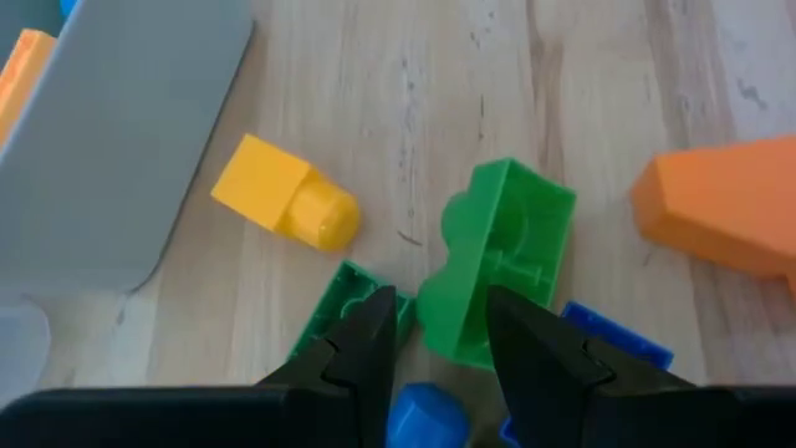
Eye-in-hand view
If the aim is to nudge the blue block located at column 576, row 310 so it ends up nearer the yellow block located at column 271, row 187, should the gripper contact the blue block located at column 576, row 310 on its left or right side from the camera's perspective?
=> Right.
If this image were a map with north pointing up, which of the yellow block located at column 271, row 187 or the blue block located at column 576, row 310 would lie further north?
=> The yellow block.
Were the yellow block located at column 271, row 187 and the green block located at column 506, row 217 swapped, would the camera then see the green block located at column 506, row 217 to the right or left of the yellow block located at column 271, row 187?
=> Left.
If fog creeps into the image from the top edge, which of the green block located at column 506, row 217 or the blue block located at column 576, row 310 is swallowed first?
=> The green block.
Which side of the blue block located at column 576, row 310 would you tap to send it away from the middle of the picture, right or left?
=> Left.
